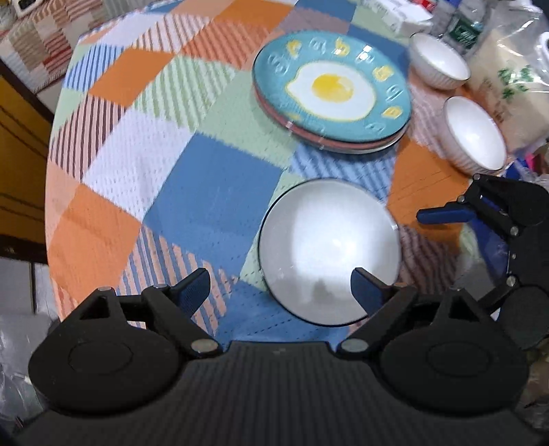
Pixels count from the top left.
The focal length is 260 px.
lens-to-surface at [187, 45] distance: 33.5 cm.
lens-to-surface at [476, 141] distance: 28.6 cm.
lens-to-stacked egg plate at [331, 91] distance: 28.6 cm.
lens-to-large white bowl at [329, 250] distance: 23.9 cm.
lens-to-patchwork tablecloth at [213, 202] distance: 25.8 cm.
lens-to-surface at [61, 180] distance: 25.2 cm.
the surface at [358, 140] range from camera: 23.9 cm.
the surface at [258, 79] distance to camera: 25.5 cm.
